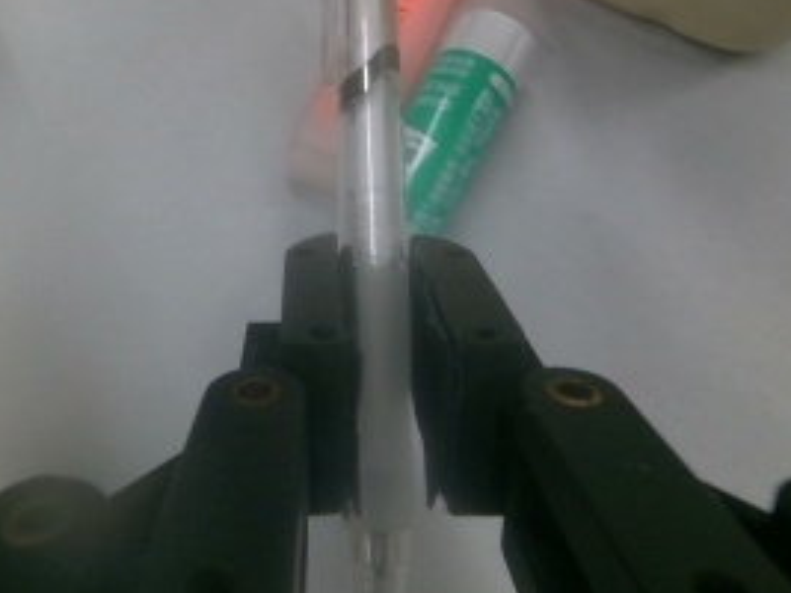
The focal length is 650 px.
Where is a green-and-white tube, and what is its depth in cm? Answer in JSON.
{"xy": [463, 102], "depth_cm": 16.6}
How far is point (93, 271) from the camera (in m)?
0.194
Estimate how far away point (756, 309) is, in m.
0.162
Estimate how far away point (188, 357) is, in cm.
18.2
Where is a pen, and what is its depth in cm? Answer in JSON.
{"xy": [365, 131], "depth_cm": 8.9}
